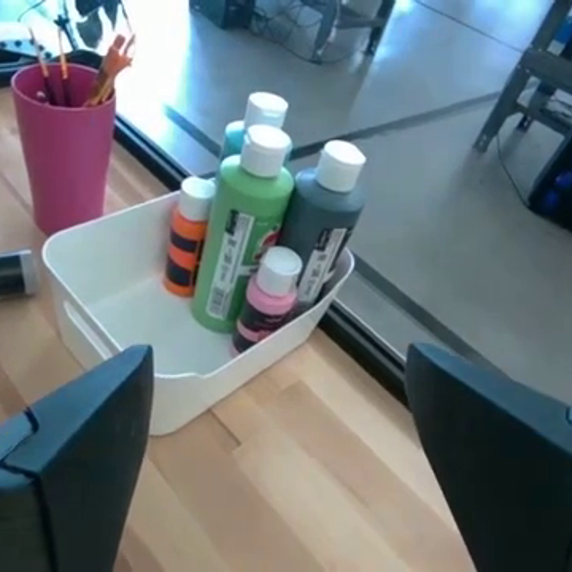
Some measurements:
1. With y growing downward, would a filter keeping objects whose y is smaller than the y of the pink bottle at x=269, y=304 keep the magenta cup?
(A) yes
(B) no
A
2. Where would you grab the white tray at x=116, y=310, its right or left side, to pull it in toward the middle of the image?
(A) right
(B) left
A
3. If this photo were printed on clear film and viewed from the front, would the magenta cup be on the left or right of the pink bottle at x=269, y=304?
(A) left
(B) right
A
4. With a horizontal ruler's zero at the left edge of the photo, which has the larger reading, the magenta cup or the pink bottle at x=269, y=304?
(A) the pink bottle
(B) the magenta cup
A
